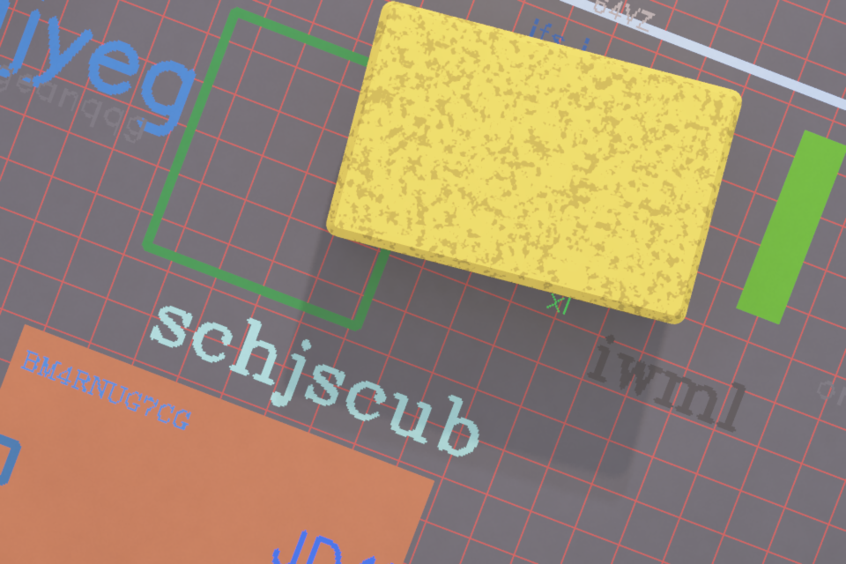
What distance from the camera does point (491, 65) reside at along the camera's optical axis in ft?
1.00

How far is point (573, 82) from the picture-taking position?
30.6cm

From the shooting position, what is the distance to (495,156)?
0.31 m

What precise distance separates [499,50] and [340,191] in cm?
4.9

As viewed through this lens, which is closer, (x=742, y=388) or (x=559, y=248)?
(x=559, y=248)

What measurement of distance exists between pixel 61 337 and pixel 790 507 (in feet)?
0.63

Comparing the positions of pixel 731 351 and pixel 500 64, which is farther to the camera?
pixel 731 351

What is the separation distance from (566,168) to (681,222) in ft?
0.10

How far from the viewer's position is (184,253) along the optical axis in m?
0.34

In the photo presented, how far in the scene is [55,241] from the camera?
1.117 ft

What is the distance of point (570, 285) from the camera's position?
0.31 meters

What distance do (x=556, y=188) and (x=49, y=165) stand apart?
131mm

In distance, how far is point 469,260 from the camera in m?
0.31

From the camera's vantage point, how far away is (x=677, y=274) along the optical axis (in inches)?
12.08

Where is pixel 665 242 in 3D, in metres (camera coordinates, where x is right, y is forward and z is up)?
(0.056, 0.307, 0.009)

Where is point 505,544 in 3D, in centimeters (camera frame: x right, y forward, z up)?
(2.1, 34.2, -6.7)

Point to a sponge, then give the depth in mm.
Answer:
(533, 162), 307 mm
